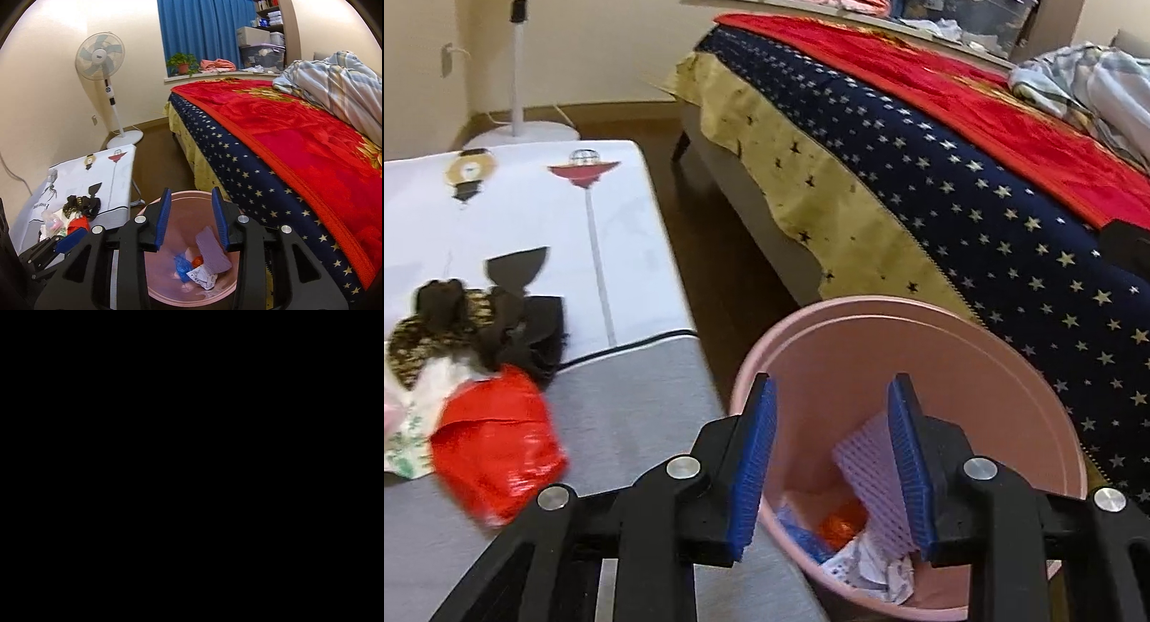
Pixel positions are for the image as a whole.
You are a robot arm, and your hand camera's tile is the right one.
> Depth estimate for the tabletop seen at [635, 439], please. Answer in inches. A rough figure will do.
9 inches
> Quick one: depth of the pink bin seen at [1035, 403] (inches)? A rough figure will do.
12 inches
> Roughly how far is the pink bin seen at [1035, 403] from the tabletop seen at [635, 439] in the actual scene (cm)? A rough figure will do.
29 centimeters
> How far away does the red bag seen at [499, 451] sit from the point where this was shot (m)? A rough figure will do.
0.17 meters
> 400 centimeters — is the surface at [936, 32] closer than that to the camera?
Yes
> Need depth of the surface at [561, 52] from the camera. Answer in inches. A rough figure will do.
45 inches
